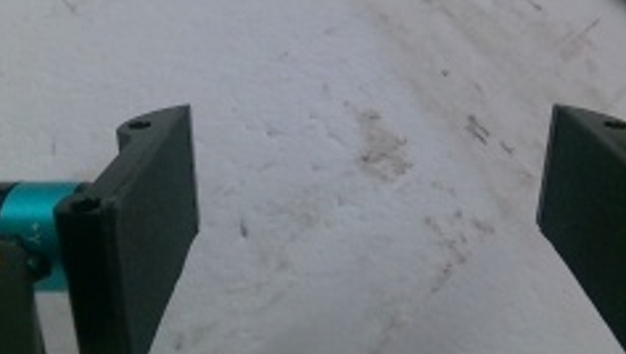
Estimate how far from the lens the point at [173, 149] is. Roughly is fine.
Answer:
About 9 cm.
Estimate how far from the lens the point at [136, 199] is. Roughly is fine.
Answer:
About 8 cm.
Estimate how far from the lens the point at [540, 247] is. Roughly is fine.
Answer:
About 15 cm.
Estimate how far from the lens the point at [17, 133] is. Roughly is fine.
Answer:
About 14 cm.
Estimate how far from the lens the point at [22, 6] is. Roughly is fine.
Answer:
About 16 cm.
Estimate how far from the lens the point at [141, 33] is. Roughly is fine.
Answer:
About 16 cm.
